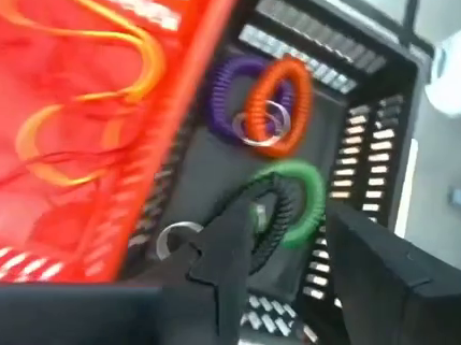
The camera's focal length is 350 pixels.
The off-center distance of the black basket at (353, 142) from the gripper centerline is 4.3 cm to the right.
The camera is separated from the black basket at (353, 142) by 20.7 cm.
